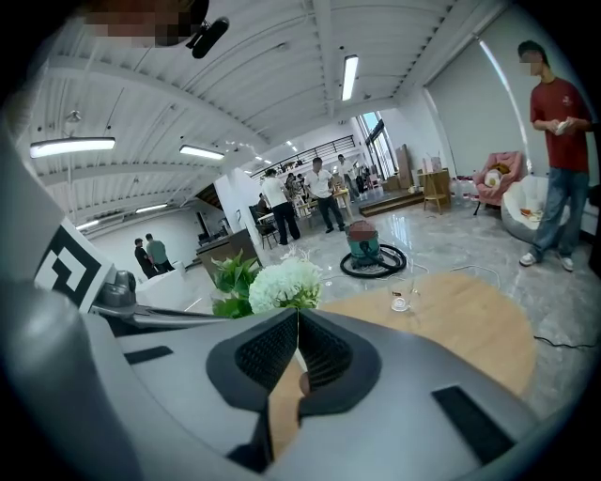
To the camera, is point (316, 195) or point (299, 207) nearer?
point (316, 195)

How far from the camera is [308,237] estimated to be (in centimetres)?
316.7

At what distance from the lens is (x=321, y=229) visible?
339.6 cm

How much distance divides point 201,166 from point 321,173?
11.038 ft

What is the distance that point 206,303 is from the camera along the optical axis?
1.75 m

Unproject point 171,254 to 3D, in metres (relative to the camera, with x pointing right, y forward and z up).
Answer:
(-4.679, 4.107, -0.574)

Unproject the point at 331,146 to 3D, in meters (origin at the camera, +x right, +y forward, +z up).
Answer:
(1.232, 4.808, 3.542)

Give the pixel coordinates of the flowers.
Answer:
(281, 286)

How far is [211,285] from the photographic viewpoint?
238.0cm

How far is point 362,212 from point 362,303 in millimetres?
3207

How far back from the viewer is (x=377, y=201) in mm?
3274

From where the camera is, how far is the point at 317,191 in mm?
2740

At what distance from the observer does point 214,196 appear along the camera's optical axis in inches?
184.04

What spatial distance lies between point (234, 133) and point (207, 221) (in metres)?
3.42

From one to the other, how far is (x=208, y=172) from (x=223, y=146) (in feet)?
3.81

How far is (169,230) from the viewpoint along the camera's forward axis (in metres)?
4.16

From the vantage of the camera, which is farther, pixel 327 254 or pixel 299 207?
pixel 299 207

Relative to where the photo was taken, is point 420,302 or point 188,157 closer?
point 420,302
